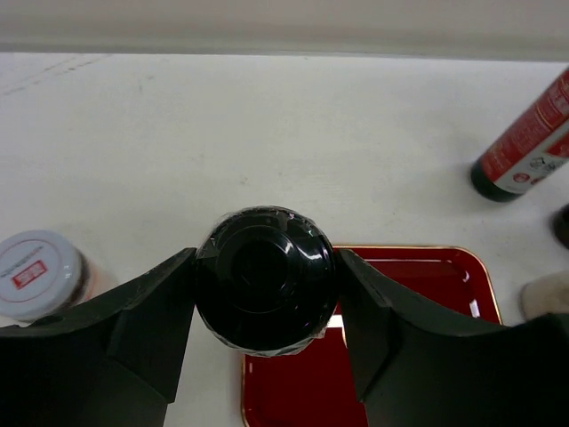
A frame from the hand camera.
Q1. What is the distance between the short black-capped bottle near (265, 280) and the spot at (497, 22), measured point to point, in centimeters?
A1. 57.7cm.

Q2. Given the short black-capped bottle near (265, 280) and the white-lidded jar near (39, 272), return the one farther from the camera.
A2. The white-lidded jar.

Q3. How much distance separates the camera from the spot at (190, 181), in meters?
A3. 0.384m.

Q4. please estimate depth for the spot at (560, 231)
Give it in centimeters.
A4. 38.2cm.

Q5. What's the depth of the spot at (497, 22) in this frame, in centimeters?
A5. 49.5cm.

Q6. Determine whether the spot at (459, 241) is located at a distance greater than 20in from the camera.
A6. No.

